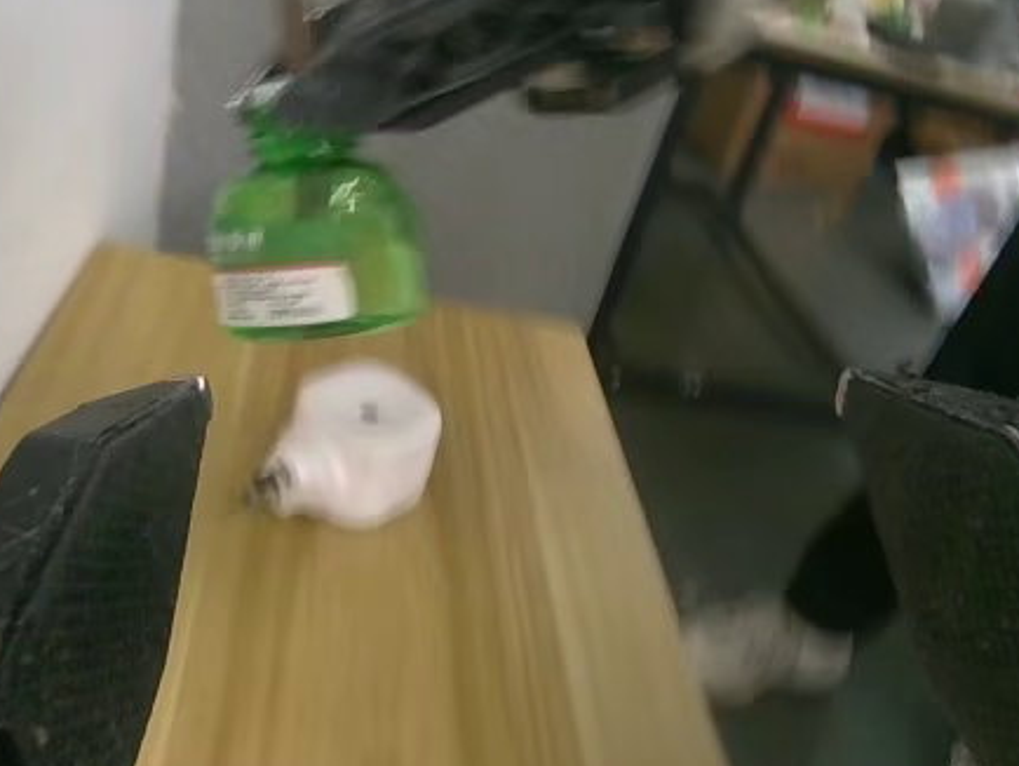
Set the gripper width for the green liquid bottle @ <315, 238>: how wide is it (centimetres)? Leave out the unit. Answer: 4.5
